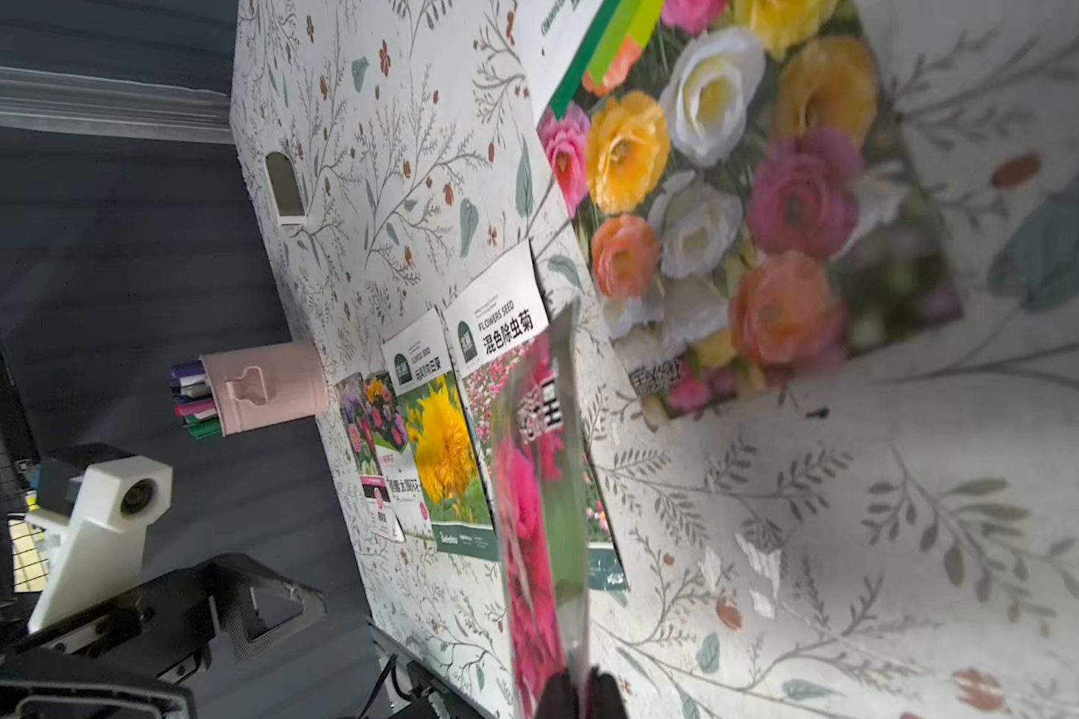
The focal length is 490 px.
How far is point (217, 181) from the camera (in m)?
0.712
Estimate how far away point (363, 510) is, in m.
0.623
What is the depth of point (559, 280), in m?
0.229
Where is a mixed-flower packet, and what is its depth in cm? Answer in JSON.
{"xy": [747, 202], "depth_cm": 15.0}
